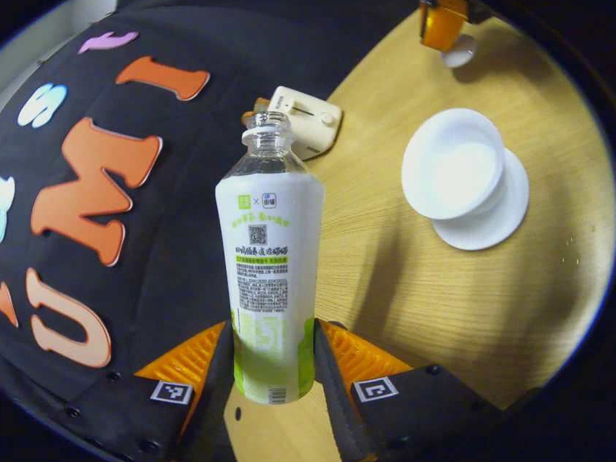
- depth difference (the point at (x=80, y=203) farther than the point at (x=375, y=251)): 11 cm
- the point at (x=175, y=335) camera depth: 50 cm
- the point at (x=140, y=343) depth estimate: 44 cm
